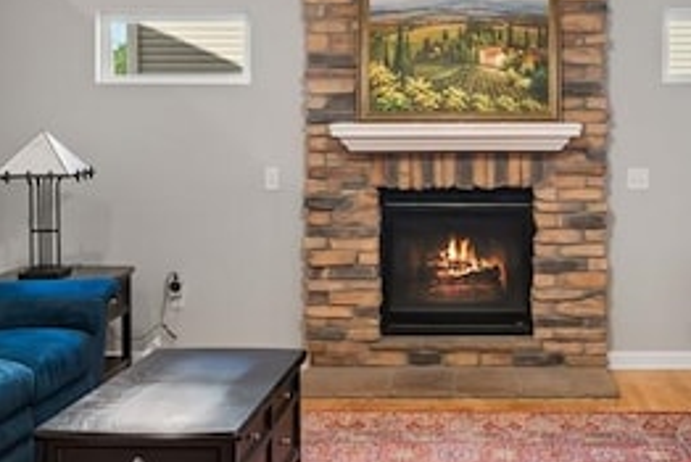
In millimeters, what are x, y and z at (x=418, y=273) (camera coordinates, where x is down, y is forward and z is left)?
(242, 5358, -440)

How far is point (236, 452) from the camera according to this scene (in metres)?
2.92

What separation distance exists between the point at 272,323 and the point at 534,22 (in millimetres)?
2330

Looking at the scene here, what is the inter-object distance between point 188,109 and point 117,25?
66 cm

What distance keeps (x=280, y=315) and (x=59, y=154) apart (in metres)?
1.52

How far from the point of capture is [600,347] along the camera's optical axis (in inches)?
204

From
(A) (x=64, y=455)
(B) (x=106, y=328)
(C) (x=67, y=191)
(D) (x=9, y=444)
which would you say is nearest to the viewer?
(A) (x=64, y=455)

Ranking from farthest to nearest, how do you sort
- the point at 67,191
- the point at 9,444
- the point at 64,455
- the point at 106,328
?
the point at 67,191 → the point at 106,328 → the point at 9,444 → the point at 64,455

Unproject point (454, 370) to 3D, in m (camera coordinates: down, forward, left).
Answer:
(0.79, 5.23, -0.64)

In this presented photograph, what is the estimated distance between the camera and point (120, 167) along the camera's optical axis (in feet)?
18.0

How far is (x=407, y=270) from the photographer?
536 centimetres

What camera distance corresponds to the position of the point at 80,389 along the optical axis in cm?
436

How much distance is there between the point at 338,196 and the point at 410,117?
623mm

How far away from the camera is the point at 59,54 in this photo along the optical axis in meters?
5.47

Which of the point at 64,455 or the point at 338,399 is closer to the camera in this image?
the point at 64,455

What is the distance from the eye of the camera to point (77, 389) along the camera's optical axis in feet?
14.3

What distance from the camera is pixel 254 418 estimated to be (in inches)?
121

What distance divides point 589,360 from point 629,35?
6.23ft

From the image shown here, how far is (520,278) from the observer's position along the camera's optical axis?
17.3ft

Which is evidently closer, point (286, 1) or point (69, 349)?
point (69, 349)

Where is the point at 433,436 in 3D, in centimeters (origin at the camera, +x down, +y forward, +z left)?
(93, 420, -42)

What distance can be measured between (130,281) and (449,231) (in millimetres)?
1811

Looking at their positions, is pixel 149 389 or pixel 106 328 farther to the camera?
pixel 106 328
